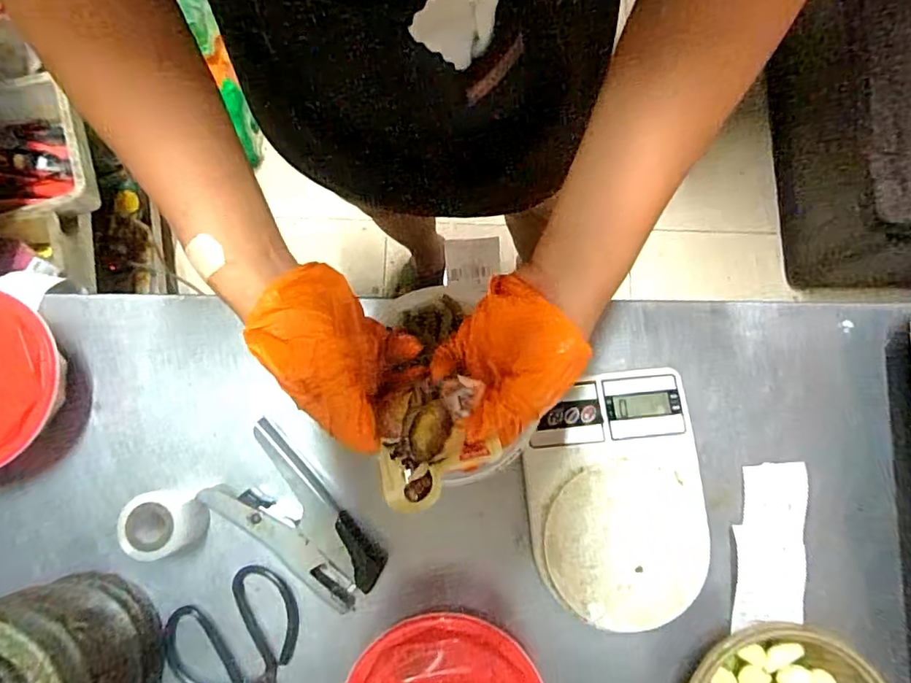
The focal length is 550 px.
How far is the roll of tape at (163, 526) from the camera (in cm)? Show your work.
Edge pixels: (117, 524), (209, 524)
Actual span ≈ 8.0 cm
Apparent span = 209 - 117 = 92 px
Distance = focal length × actual span / apparent span = 550 × 8.0 / 92 = 47.8 cm
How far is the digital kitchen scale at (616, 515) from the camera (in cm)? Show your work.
Edge pixels: (618, 371), (618, 632)
Actual span ≈ 23.2 cm
Apparent span = 632 - 371 = 261 px
Distance = focal length × actual span / apparent span = 550 × 23.2 / 261 = 48.9 cm
